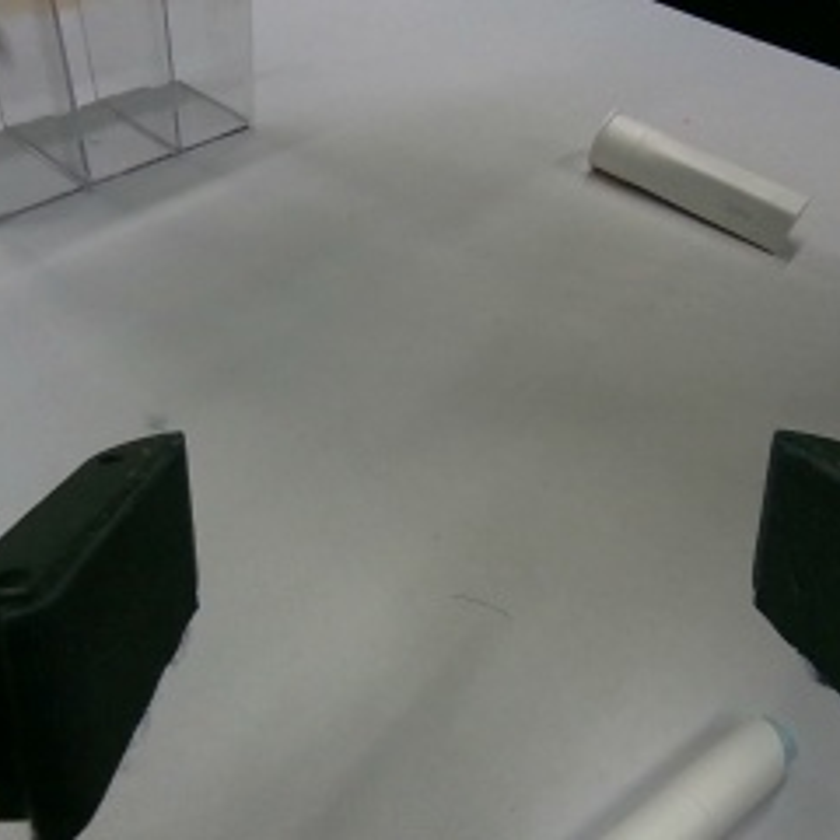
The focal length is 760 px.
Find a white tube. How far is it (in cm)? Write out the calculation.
Location: (747, 204)
Endpoints: (598, 133), (788, 224)
Apparent size = √((788 - 598)² + (224 - 133)²) = 211 px
Physical size ≈ 8.6 cm
Distance from the camera = focal length × physical size / apparent size = 760 × 8.6 / 211 = 31.0 cm
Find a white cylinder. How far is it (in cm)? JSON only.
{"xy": [708, 796], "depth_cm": 14.6}
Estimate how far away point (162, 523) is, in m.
0.088
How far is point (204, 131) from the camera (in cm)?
31.2
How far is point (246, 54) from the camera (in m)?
0.307
